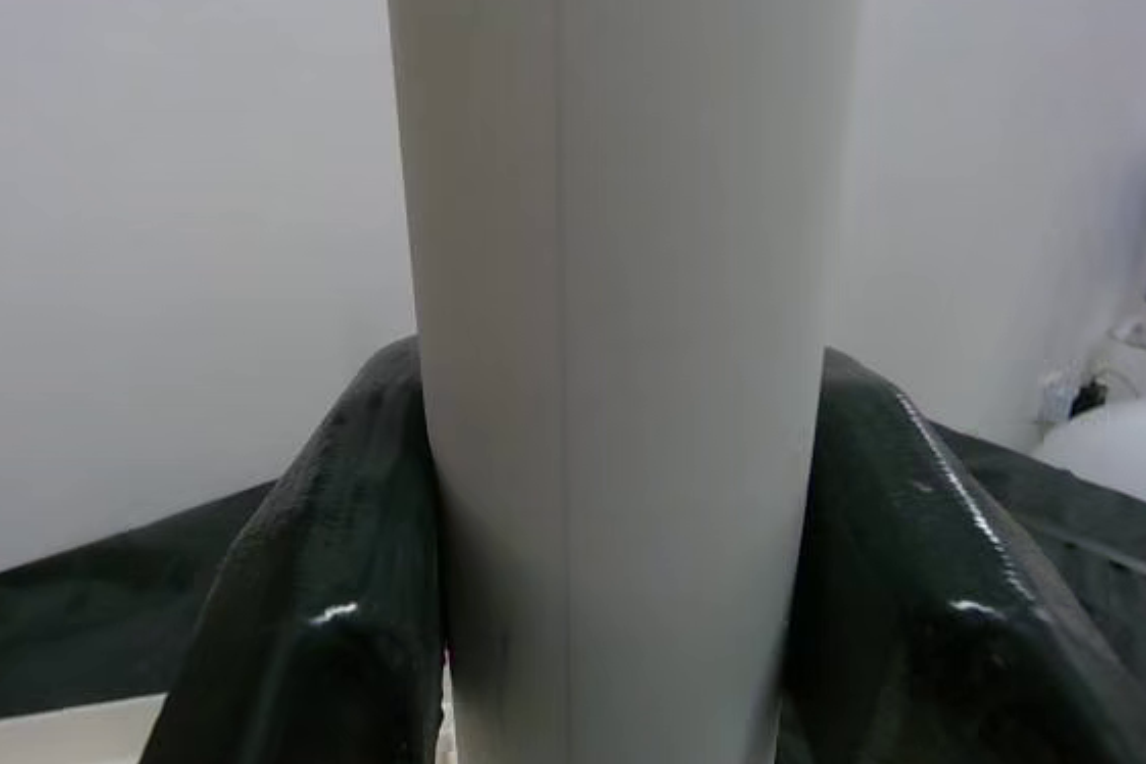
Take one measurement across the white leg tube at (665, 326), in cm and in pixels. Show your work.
Actual size ≈ 3.1 cm
Edge pixels: (421, 326), (822, 326)
Size in pixels = 822 - 421 = 401 px
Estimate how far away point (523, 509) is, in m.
0.064
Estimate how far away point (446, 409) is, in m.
0.067
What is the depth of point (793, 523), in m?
0.067
